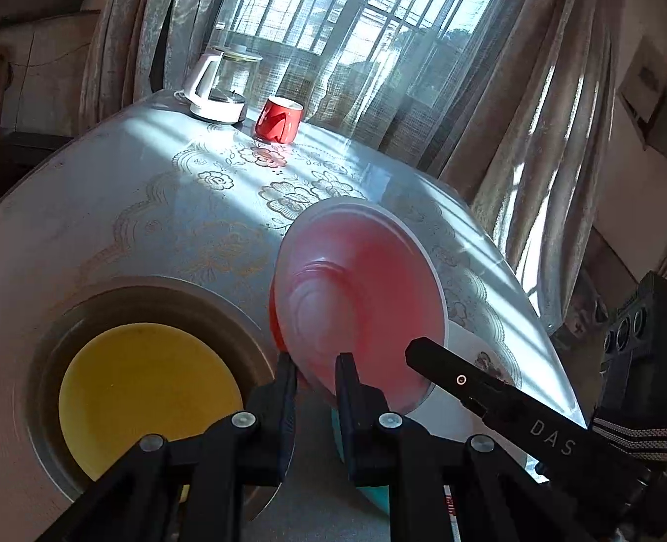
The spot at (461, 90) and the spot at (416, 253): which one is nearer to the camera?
The spot at (416, 253).
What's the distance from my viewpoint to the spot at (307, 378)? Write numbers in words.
One hundred thirteen millimetres.
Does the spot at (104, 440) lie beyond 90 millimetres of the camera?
Yes.
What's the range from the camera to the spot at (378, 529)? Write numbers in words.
One hundred sixty-seven millimetres.
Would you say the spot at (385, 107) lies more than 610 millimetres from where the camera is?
Yes.
